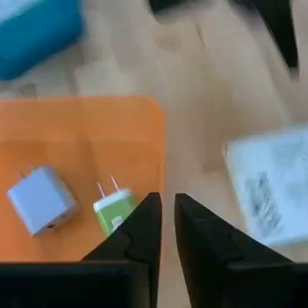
checking depth order, the point at (117, 40) or the grey plug adapter at (43, 199) nearer the camera? Use a full sentence. Comparing how far the point at (117, 40) and the grey plug adapter at (43, 199) are from the camera, the nearer is the grey plug adapter at (43, 199).
depth from camera for the small green-and-white plug at (114, 208)
Roughly is fine. Use a full sentence. The range from the camera to the small green-and-white plug at (114, 208) is 0.20 metres.
What's the additional depth of the point at (207, 76) compared with the point at (38, 278)? Roughly is fine. Use a full sentence. How much farther the point at (207, 76) is than the point at (38, 278) from the camera: 0.23 metres.
Need depth of the point at (50, 180) from the camera. Roughly is fine. Use a full sentence. Along the camera's viewing axis, the point at (50, 180) is 0.22 metres out.
Tell me the distance between the small green-and-white plug at (114, 208) and the grey plug adapter at (43, 199). Roughly is fine. Use a full sentence. The small green-and-white plug at (114, 208) and the grey plug adapter at (43, 199) sit about 0.06 metres from each other.
Find out if the point at (216, 150) is farther than 0.1 metres from the camera
(yes/no) Yes.
what is distance of the point at (70, 154) to the camera
Roughly is fine. Use a full sentence. The point at (70, 154) has a depth from the camera of 0.25 metres.
What's the range from the camera to the point at (220, 103)? Roughly is fine. Tell me briefly. The point at (220, 103) sits 0.25 metres from the camera.
